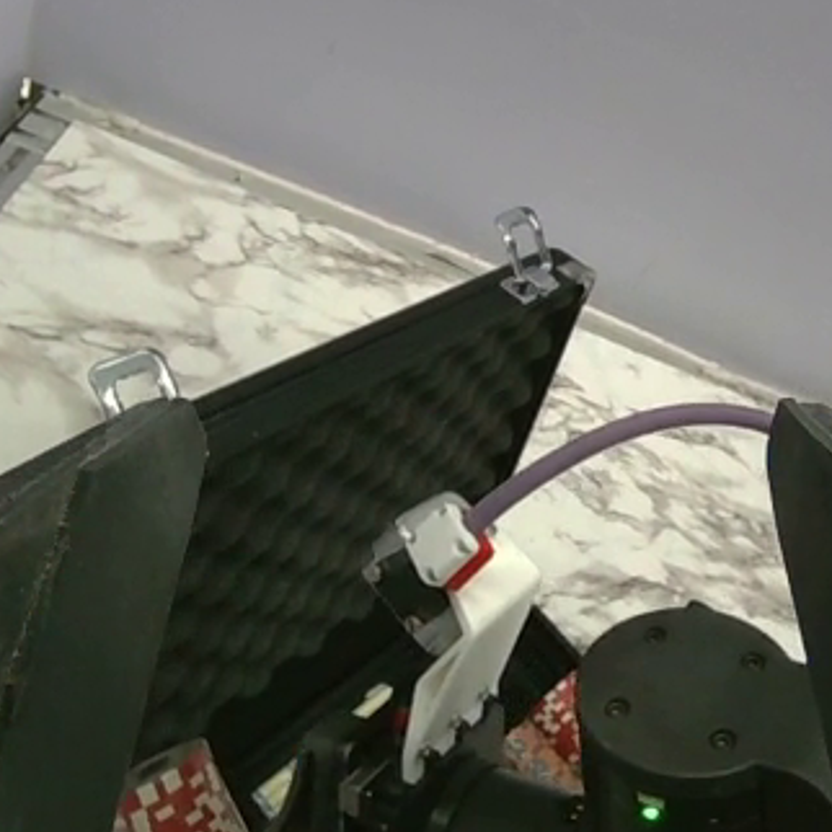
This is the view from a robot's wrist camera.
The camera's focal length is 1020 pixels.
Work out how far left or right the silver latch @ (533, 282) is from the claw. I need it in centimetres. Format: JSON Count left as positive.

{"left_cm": -1.0}

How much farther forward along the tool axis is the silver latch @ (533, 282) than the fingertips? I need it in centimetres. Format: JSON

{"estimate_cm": 21.8}

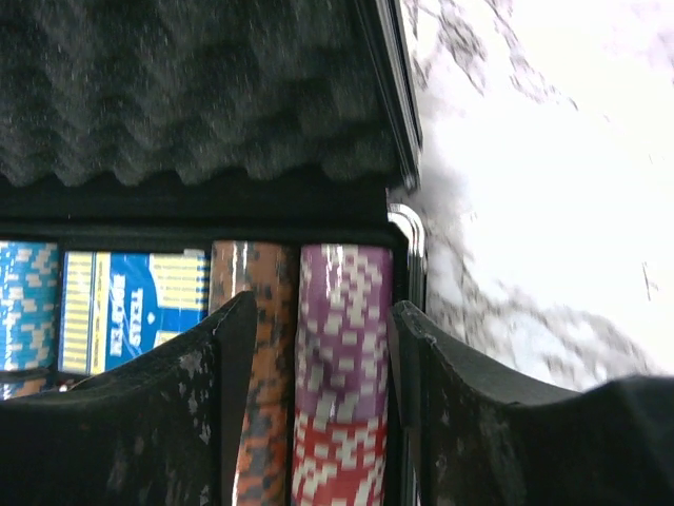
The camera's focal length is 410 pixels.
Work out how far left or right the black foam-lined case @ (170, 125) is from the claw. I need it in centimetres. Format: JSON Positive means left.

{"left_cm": 5.5}

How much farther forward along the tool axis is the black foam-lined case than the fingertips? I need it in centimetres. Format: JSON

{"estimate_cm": 5.0}

